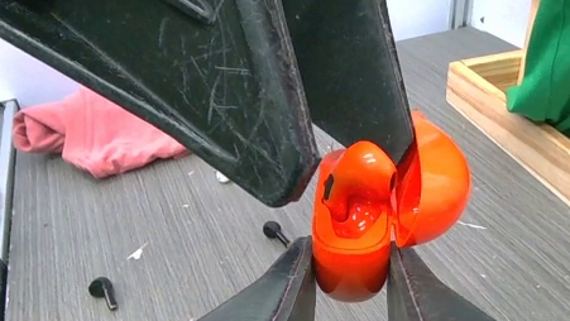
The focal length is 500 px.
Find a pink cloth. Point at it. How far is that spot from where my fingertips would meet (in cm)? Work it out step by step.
Where the fingertips would meet: pixel (351, 249), depth ≈ 14.9 cm
Pink cloth: pixel (100, 137), depth ≈ 53.1 cm
Ahead = object depth − fingertip depth = 53.1 − 14.9 = 38.2 cm
Right of the fingertips ≈ -27.6 cm
Down from the fingertips ≈ -7.5 cm
Distance = √(ahead² + right² + down²) = √(38.2² + (-27.6)² + (-7.5)²) = 47.7 cm
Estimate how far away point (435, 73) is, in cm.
70.7
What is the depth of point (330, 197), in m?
0.127
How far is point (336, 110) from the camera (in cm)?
13.9
